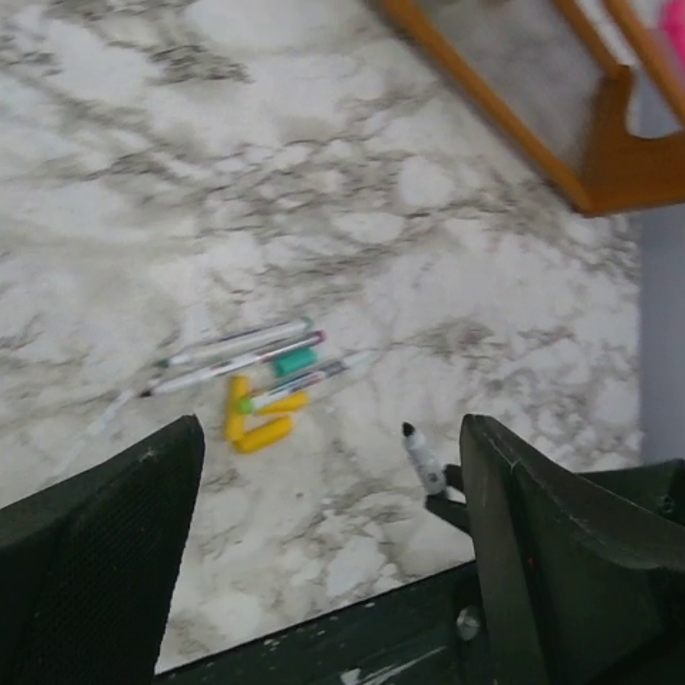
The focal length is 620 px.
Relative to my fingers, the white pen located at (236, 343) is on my left.
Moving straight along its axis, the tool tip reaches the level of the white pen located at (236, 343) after 17.6 cm.
